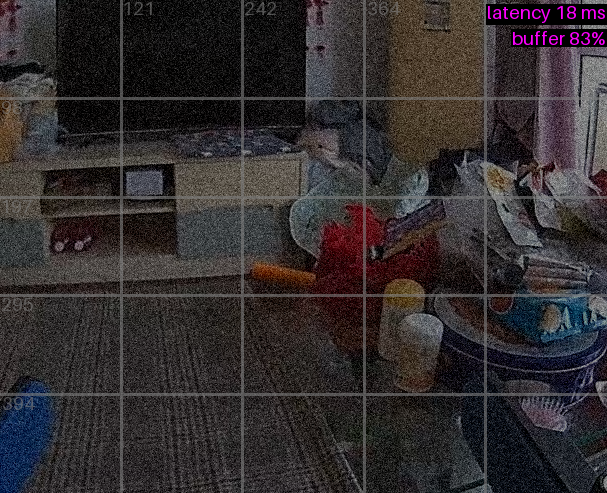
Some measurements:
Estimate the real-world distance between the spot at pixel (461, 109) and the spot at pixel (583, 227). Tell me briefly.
roughly 4.6 ft
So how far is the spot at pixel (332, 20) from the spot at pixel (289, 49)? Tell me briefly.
1.0 ft
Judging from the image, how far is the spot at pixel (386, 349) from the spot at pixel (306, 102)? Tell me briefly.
About 5.9 ft apart.
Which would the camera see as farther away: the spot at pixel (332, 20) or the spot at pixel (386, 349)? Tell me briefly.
Looks like the spot at pixel (332, 20).
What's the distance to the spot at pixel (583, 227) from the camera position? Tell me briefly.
2.2 ft from the camera.
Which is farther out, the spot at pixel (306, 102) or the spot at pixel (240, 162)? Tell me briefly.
The spot at pixel (306, 102).
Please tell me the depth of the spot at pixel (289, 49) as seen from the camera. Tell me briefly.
6.8 ft or so.
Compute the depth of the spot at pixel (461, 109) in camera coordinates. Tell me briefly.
It's about 6.4 ft away.
